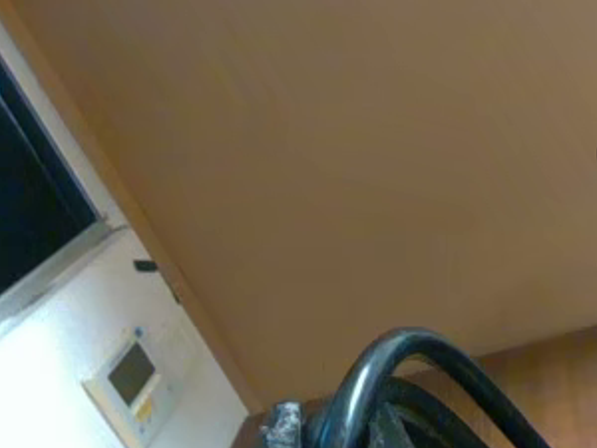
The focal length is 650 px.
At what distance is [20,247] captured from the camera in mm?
868

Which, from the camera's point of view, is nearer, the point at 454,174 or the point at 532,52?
the point at 532,52

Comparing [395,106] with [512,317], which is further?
[512,317]

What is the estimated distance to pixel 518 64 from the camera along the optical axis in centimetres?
73.1

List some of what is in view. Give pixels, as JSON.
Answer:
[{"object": "cord", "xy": [391, 387]}]

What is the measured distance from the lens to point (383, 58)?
775mm

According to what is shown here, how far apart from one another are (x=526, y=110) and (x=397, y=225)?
0.227m

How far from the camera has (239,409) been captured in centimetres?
106.8

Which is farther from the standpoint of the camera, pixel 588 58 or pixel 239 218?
pixel 239 218

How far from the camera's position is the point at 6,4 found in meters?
0.901

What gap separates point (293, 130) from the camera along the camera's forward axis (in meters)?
0.852

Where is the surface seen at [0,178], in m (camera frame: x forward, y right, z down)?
(0.876, -0.389, -0.061)

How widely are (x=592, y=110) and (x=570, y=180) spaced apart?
0.294 ft

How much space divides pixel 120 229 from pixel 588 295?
0.669 m

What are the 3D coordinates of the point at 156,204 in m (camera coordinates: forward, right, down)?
(0.973, -0.208, -0.030)

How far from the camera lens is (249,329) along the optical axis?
1.020m

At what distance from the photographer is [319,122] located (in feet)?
2.741

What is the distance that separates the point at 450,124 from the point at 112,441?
0.575 m
